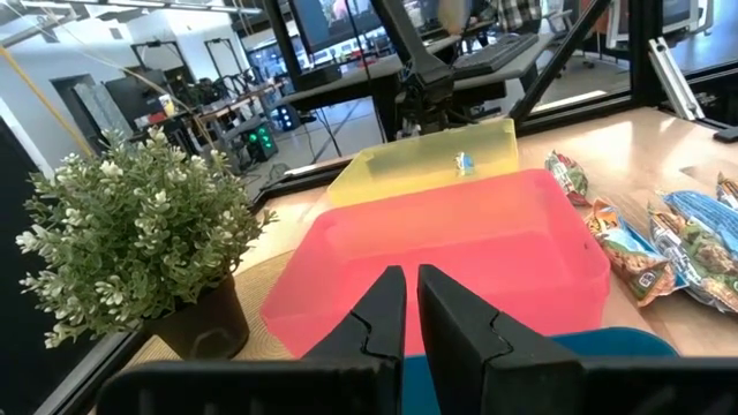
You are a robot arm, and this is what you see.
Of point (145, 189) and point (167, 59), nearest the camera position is point (145, 189).
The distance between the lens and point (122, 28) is 4021 millimeters.
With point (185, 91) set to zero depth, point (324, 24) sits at -2932 millimeters.
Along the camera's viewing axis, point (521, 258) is 368 millimeters out.
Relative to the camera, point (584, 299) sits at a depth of 233 millimeters.
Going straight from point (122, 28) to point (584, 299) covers 5164 millimeters.
